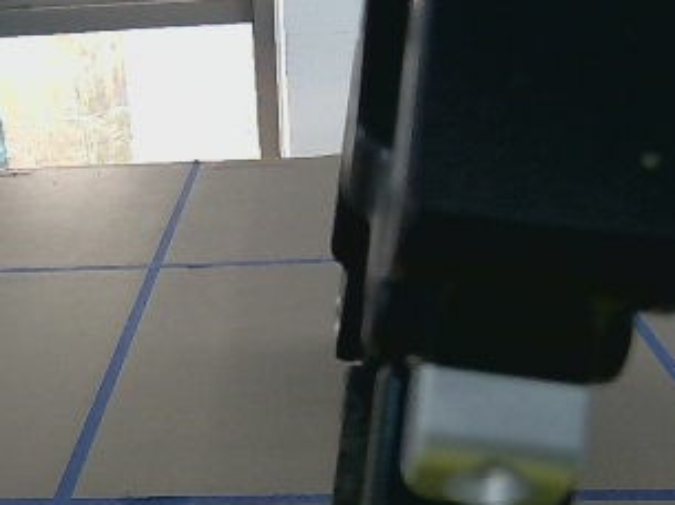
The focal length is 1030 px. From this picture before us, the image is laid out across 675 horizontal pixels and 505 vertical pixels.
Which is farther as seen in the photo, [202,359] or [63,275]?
[63,275]

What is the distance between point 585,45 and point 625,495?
52.3cm

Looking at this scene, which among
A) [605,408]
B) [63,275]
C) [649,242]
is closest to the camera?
[649,242]

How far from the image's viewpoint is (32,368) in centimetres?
75.8

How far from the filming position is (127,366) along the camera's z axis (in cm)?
75.6

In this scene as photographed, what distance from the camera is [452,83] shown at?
0.384 ft

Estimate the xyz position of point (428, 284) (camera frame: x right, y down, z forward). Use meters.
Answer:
(0.011, 0.004, 0.122)

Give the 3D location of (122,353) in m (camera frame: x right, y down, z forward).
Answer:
(-0.166, 0.078, 0.781)

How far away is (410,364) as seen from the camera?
5.05 inches

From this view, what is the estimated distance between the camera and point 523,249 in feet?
0.38

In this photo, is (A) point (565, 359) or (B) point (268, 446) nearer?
(A) point (565, 359)

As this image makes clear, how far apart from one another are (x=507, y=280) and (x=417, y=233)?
12 mm

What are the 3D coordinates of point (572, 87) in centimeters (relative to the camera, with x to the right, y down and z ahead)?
(2.5, -1.8, 11.6)

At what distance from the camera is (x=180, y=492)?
597 mm

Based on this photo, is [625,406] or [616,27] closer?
[616,27]

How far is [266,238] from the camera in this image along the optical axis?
3.370 feet

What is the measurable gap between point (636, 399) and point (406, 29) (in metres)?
0.59

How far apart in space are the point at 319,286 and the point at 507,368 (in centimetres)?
78.1

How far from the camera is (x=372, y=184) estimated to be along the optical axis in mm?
149

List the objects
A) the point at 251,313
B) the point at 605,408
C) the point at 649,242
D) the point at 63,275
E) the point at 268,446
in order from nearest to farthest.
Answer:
the point at 649,242 → the point at 268,446 → the point at 605,408 → the point at 251,313 → the point at 63,275

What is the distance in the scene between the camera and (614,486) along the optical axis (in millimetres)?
602

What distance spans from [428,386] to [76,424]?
0.59 metres
